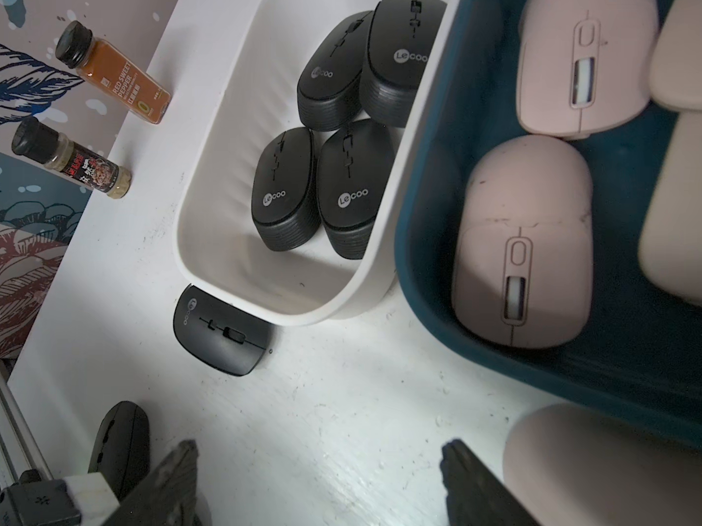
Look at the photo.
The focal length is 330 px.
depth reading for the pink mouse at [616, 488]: 13.0 centimeters
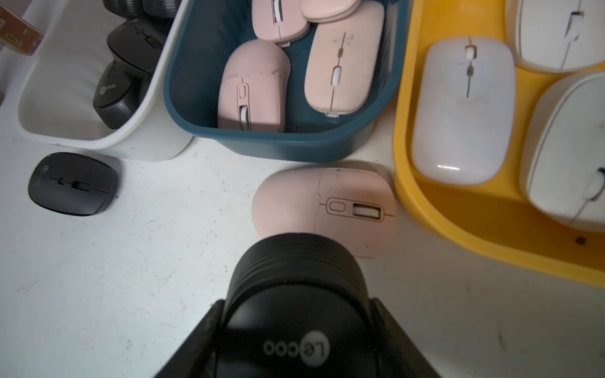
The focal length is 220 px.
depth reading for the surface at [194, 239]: 19.6 centimeters
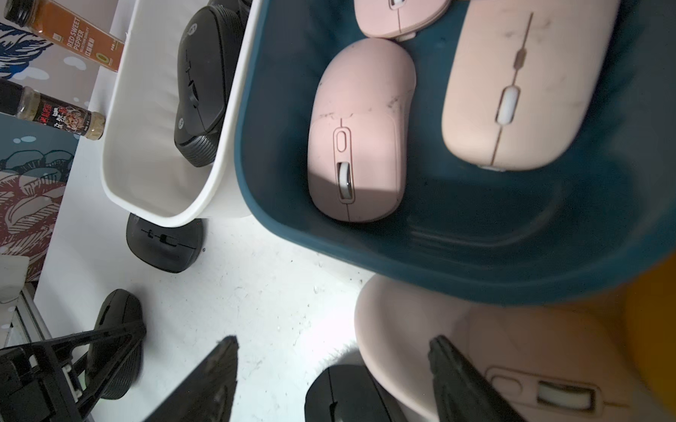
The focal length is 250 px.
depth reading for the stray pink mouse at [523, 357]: 9.6 centimeters
